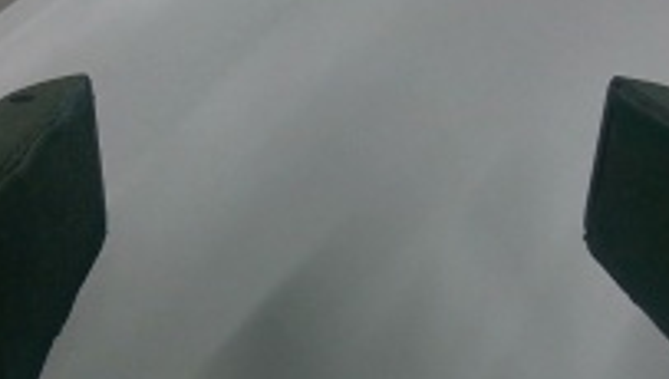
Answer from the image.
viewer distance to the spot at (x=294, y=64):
16.3 cm.
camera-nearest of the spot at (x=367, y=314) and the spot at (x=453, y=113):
The spot at (x=367, y=314).
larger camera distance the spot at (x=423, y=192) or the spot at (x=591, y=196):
The spot at (x=423, y=192).
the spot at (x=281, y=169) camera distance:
14.9 cm.
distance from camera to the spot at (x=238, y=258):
13.9 cm.
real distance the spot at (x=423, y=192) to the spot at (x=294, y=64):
4.3 cm.
